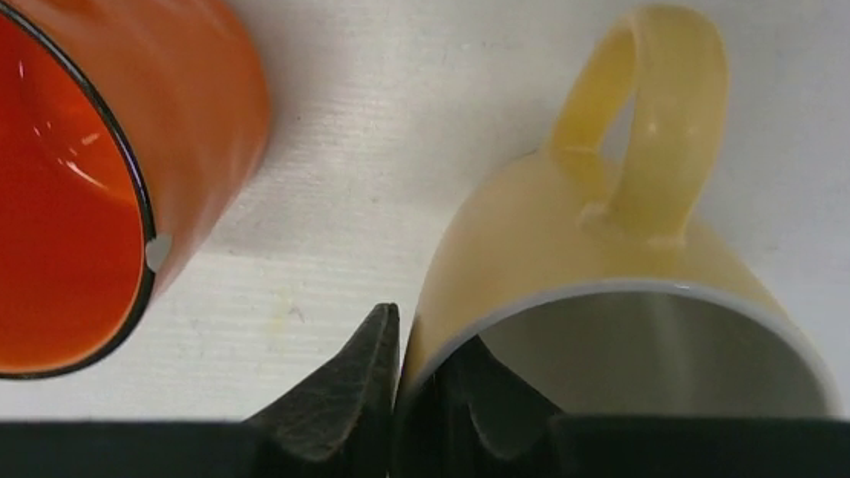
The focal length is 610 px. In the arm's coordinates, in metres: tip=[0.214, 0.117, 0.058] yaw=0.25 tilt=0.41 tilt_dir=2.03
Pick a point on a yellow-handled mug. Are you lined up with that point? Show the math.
Yellow-handled mug: at (576, 265)
Going straight down, the gripper lands at: (416, 317)
Gap right in the image ≈ 0.030 m
Gap up in the image ≈ 0.037 m
Image right, in the arm's axes = (cos(yaw), sin(yaw)) = (cos(0.25), sin(0.25)) = (0.969, 0.247)
Image up, in the arm's axes = (-sin(yaw), cos(yaw)) = (-0.247, 0.969)
Move = gap right · image right + gap up · image up = 0.030 · (0.969, 0.247) + 0.037 · (-0.247, 0.969) = (0.020, 0.043) m
New position = tip + move = (0.214, 0.117) + (0.020, 0.043) = (0.234, 0.160) m
Length of the move = √(0.020² + 0.043²) = 0.047 m
Lined up (within 0.02 m)? 0.047 ≥ 0.02, so no
